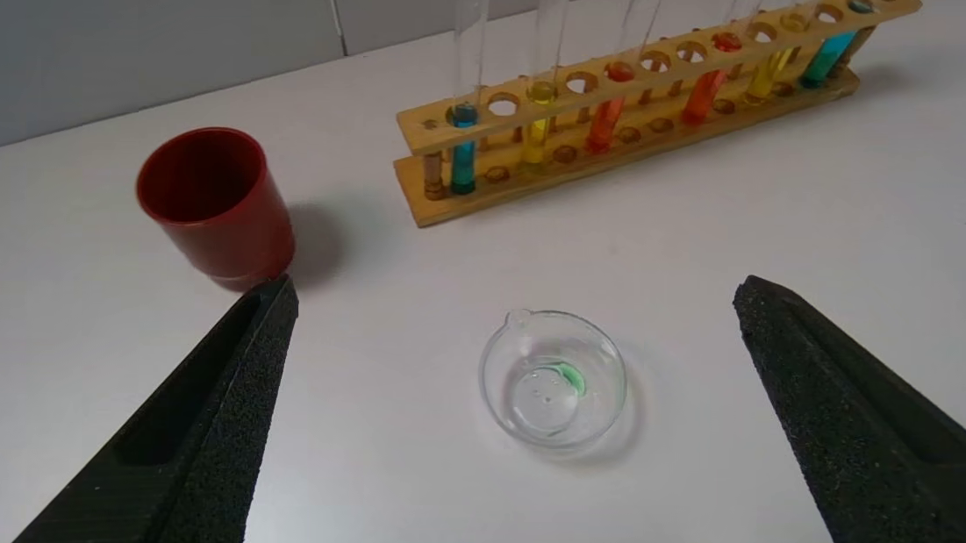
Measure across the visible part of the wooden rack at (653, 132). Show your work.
Physical size ≈ 39.3 cm
Edge pixels: (396, 174), (872, 30)
Size in pixels = √((872 - 396)² + (174 - 30)²) = 497 px
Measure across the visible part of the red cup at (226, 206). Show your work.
Physical size ≈ 7.2 cm
Edge pixels: (166, 233), (275, 185)
Size in pixels = √((275 - 166)² + (233 - 185)²) = 119 px
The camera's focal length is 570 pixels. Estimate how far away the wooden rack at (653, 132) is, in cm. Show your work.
Depth = focal length × physical size / size in pixels = 570 × 39.3 / 497 = 45.1 cm
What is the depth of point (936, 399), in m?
0.368
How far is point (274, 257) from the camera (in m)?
0.402
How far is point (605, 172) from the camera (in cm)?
46.7
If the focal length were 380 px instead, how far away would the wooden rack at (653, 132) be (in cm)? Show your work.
Depth = focal length × physical size / size in pixels = 380 × 39.3 / 497 = 30.0 cm
